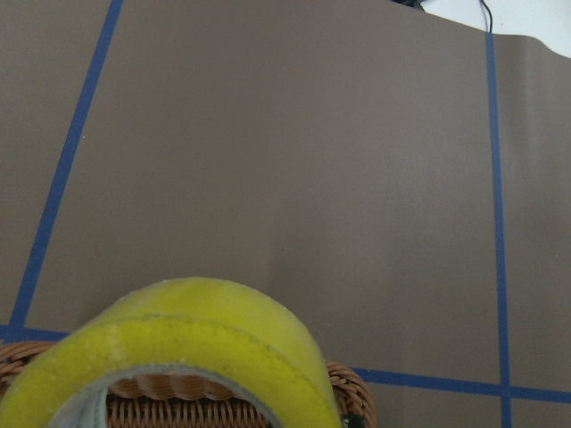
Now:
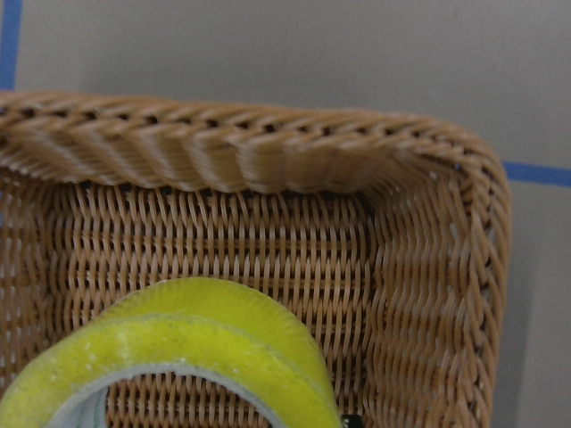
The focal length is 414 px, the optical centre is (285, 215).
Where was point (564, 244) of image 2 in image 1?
out of view
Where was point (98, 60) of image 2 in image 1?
[99, 298]
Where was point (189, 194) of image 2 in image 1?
[160, 403]
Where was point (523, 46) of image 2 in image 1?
[380, 295]
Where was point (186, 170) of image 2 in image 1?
[166, 389]
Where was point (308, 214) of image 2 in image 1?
[247, 416]
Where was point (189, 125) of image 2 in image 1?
hidden
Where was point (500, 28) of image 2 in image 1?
[366, 284]
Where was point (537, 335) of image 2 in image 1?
out of view
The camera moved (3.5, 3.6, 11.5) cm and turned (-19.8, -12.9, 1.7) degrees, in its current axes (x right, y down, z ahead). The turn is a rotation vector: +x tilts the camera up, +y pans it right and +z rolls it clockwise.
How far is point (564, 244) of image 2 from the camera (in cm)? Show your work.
In image 1: out of view, so can't triangulate
Estimated depth ≈ 23.2 cm
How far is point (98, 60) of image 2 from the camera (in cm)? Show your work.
In image 1: (99, 298)
Lens distortion: small
Without the rotation = (99, 298) rotated by (19.8, 12.9, -1.7) degrees = (205, 156)
Shift in x = 205 − 98 = 107 px
Pixels from centre = 205 − 285 = -80 px
Depth = (focal length × move right − pixels from centre × move ahead) ÷ shift = (414 × 3.5 − (-80) × 11.5) ÷ 107 = (1449 − (-920)) ÷ 107 = 2369 ÷ 107 = 22.1 cm
